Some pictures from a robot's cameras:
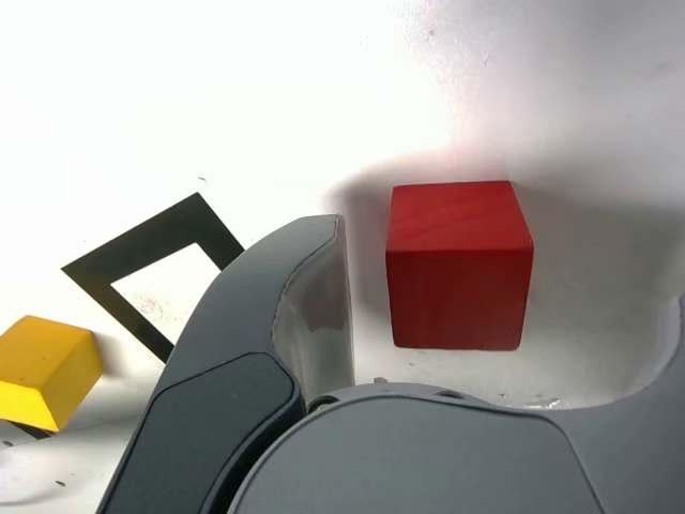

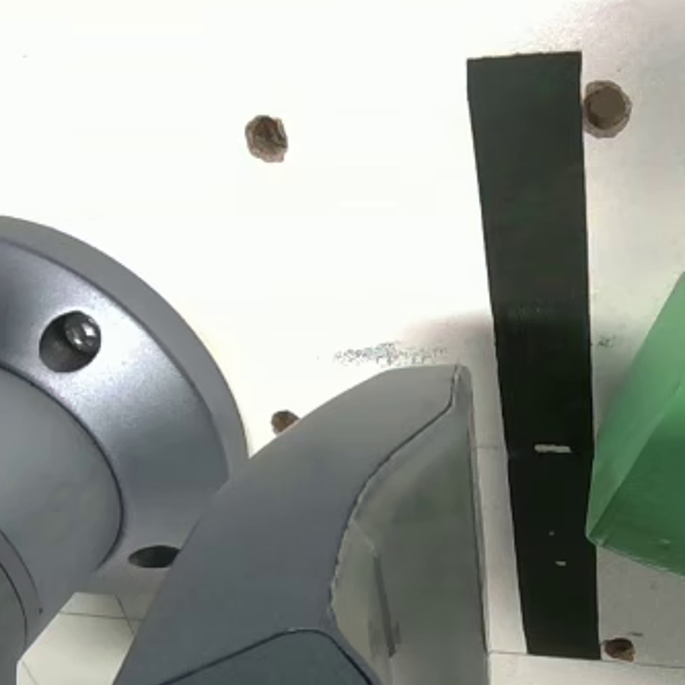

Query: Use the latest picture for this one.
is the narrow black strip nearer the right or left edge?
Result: right
